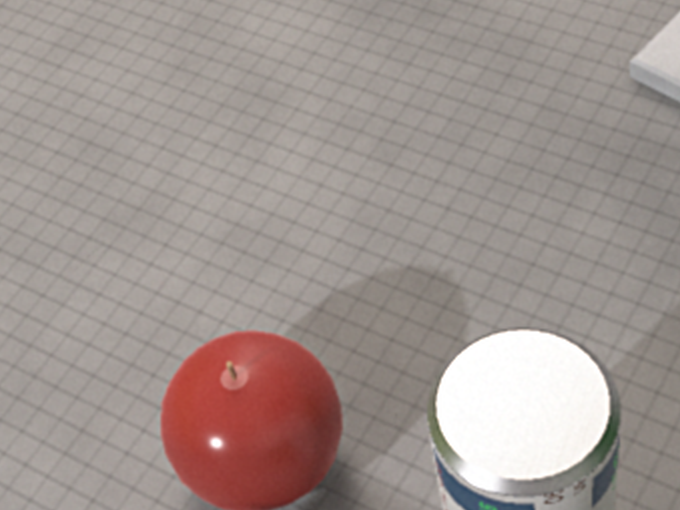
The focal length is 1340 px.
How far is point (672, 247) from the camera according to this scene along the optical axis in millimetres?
633

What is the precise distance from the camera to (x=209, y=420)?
534 millimetres

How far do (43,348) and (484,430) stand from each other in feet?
0.913

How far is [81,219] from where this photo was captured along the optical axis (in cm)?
69.7

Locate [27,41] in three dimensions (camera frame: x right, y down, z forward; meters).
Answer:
(-0.184, -0.125, 0.786)

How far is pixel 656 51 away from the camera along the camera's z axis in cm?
68.9

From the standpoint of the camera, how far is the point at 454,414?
457mm

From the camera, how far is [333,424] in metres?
0.552

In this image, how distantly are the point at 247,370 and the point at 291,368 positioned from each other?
0.018m

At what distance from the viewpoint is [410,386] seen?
60.9cm

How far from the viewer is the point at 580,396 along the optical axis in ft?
1.491

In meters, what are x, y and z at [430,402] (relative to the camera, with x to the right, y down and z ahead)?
(0.031, 0.051, 0.465)
